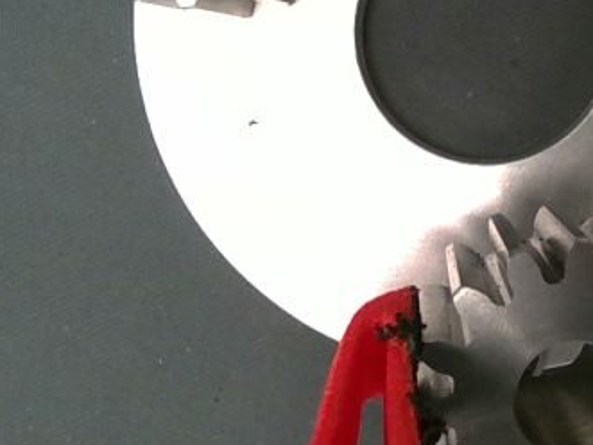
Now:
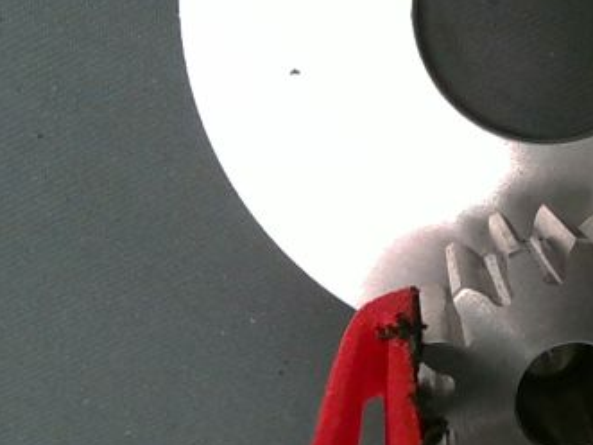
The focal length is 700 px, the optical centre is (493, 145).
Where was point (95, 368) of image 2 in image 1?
[40, 396]
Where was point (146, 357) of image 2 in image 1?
[88, 385]
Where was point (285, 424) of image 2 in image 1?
out of view
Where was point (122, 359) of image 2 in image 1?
[65, 387]
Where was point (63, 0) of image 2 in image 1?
[7, 46]
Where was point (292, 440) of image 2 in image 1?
out of view
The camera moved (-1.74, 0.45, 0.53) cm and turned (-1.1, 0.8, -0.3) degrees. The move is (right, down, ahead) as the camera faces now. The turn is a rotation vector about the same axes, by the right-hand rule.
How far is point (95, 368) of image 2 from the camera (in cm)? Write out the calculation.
In image 1: (40, 396)
Lens distortion: too large to triangulate
Depth ≈ 13.9 cm
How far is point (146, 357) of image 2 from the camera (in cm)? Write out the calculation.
In image 1: (88, 385)
Lens distortion: too large to triangulate
Depth ≈ 13.9 cm
